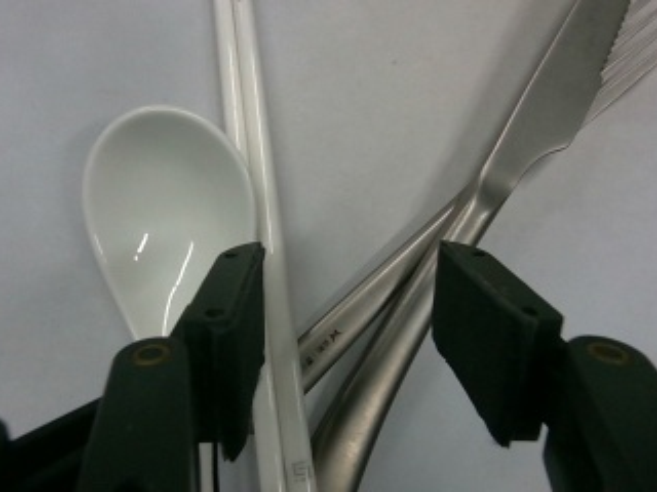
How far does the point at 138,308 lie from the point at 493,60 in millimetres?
138

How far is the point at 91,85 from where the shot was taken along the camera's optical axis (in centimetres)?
12.3

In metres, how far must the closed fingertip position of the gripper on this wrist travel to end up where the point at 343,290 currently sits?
0.022

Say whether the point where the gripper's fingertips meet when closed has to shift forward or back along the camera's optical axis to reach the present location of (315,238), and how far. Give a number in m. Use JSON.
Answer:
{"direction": "forward", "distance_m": 0.021}

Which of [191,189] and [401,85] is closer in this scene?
[191,189]

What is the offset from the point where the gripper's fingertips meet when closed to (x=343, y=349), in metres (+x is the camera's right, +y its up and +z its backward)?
(-0.001, -0.023, -0.018)

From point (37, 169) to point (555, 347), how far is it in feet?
0.427

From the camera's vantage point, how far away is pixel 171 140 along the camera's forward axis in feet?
0.354

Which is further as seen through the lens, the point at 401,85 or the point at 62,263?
the point at 401,85

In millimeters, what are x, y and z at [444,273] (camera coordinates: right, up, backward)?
(24, -6, -95)

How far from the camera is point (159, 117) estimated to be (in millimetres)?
104

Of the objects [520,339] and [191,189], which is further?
[191,189]

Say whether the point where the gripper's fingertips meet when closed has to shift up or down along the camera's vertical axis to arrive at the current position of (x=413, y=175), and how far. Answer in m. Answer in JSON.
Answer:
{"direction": "up", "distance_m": 0.030}

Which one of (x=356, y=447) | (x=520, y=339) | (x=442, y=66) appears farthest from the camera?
(x=442, y=66)

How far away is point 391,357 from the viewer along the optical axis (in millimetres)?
132

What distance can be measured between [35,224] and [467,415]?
139mm

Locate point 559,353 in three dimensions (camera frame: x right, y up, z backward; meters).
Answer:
(0.035, -0.017, -0.069)

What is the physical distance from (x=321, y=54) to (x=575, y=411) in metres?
0.119

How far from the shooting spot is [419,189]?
0.469 ft

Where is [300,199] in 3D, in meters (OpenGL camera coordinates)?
(-0.008, 0.014, -0.134)

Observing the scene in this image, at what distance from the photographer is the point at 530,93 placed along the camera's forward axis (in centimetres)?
13.7

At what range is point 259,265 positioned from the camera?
0.301 ft

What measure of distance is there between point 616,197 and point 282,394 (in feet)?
0.437

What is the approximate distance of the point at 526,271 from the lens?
0.149 meters

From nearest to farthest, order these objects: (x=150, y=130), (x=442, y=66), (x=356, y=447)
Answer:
(x=150, y=130) < (x=356, y=447) < (x=442, y=66)

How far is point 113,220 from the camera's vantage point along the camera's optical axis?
114mm

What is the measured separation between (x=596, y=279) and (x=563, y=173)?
1.51 inches
